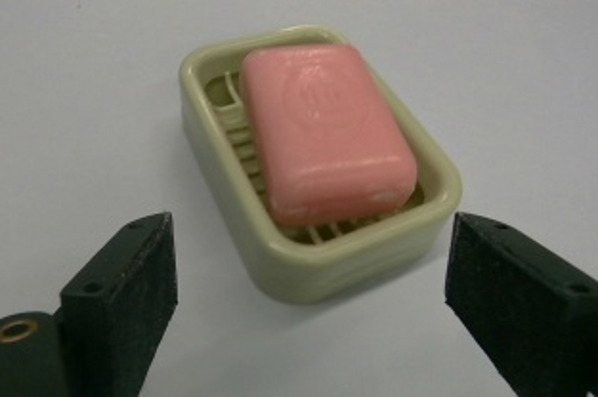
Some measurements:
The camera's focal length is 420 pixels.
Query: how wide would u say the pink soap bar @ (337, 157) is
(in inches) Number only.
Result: 2.1
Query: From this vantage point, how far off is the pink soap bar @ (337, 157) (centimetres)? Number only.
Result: 14.6
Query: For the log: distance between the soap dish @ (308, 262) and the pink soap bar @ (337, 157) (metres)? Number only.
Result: 0.038
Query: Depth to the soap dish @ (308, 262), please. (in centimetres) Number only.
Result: 13.8
